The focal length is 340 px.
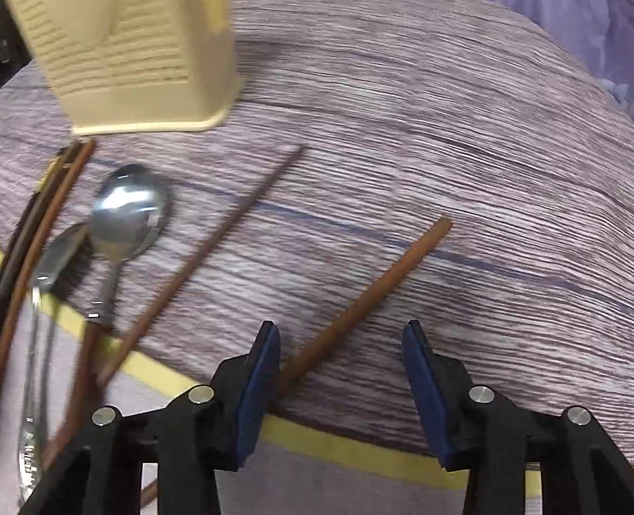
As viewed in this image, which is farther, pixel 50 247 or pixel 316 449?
pixel 50 247

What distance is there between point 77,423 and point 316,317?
11.0 centimetres

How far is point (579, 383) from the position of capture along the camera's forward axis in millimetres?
108

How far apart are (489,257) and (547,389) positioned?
0.066 metres

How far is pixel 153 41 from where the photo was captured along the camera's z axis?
13.5 centimetres

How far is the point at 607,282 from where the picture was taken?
130mm

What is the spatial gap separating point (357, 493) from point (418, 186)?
141mm

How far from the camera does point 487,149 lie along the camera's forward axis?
6.92 inches

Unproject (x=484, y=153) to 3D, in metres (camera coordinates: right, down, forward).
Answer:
(0.097, -0.060, 0.174)

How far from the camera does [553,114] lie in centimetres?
19.9

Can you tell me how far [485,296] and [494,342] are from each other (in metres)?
0.021

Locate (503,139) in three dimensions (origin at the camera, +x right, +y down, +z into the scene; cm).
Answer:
(11.5, -7.3, 18.0)

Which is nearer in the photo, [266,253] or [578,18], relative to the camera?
[266,253]

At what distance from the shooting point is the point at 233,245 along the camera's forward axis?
0.149 metres

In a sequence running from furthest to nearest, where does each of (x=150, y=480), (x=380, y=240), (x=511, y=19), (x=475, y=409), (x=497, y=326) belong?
(x=511, y=19)
(x=380, y=240)
(x=497, y=326)
(x=150, y=480)
(x=475, y=409)

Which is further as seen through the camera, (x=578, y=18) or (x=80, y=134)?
(x=578, y=18)

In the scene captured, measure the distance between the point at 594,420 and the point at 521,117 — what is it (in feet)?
0.690

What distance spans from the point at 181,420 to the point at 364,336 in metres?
0.078

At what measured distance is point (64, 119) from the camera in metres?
0.211

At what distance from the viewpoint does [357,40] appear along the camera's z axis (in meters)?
0.243

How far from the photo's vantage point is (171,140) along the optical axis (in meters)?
0.186

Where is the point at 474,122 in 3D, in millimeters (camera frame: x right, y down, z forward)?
(100, -85, 189)

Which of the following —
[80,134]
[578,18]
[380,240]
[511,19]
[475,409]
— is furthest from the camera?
[578,18]
